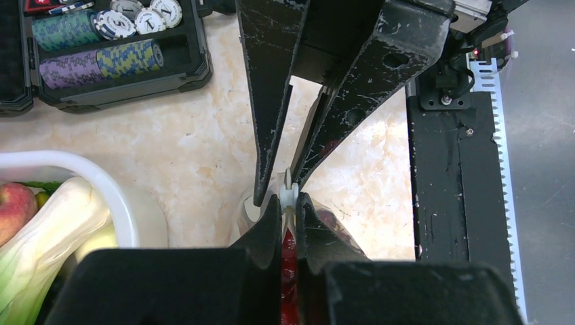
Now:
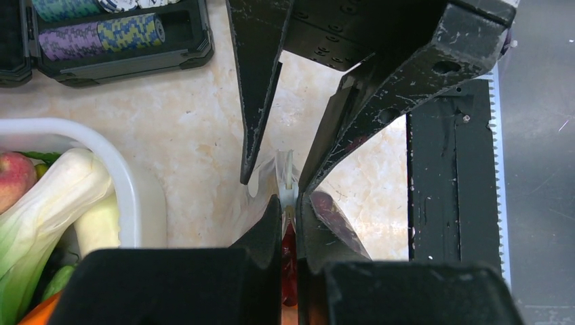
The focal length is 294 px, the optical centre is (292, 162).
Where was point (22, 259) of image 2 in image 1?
[21, 293]
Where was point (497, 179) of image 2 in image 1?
[504, 193]
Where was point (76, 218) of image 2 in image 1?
[76, 248]
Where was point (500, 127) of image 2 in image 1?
[505, 139]
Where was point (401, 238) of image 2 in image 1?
[407, 257]
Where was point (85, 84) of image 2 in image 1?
[86, 110]
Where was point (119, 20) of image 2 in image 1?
[117, 47]
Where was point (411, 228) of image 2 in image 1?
[418, 246]
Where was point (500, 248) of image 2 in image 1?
[512, 265]
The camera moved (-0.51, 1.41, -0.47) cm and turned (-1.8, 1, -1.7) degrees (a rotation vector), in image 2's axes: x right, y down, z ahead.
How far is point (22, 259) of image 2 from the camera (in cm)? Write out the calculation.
Match in image 1: (21, 293)
Lens distortion: small
Without the rotation = (21, 293) rotated by (1.8, -1, 1.7) degrees = (11, 276)
Parallax in y = 276 − 259 = 17 px
Pixels from centre = 276 − 162 = 114 px
Depth = (focal length × move down − pixels from centre × move ahead) / parallax = (294 × 1.41 − 114 × (-0.47)) / 17 = (414.54 − (-53.58)) / 17 = 468.12 / 17 = 27.5 cm
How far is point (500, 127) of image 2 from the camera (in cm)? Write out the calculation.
Match in image 1: (505, 139)
Lens distortion: small
Without the rotation = (505, 139) rotated by (1.8, -1, 1.7) degrees = (499, 136)
Parallax in y = 136 − 127 = 9 px, too small to triangulate
Depth by eye ≈ 40.4 cm
